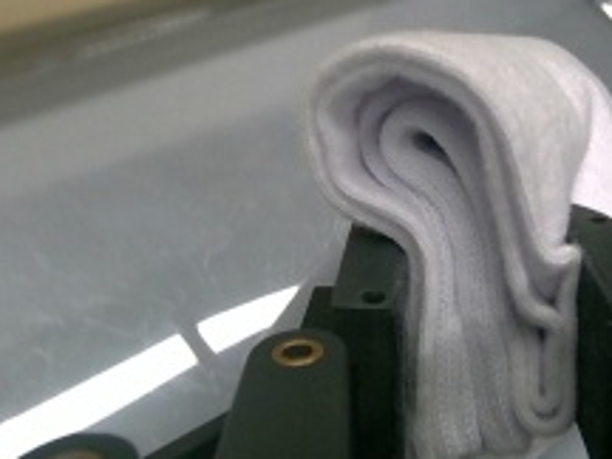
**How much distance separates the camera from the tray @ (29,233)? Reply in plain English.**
The estimated depth of the tray @ (29,233) from the camera is 134 mm.

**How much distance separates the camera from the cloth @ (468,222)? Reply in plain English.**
The estimated depth of the cloth @ (468,222) from the camera is 87 mm.

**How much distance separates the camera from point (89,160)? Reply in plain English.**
The estimated depth of point (89,160) from the camera is 145 mm.

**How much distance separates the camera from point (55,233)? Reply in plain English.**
The estimated depth of point (55,233) from the camera is 134 mm.

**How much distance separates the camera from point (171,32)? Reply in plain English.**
The estimated depth of point (171,32) from the camera is 169 mm.

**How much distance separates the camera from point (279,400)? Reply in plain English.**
The estimated depth of point (279,400) from the camera is 65 mm.

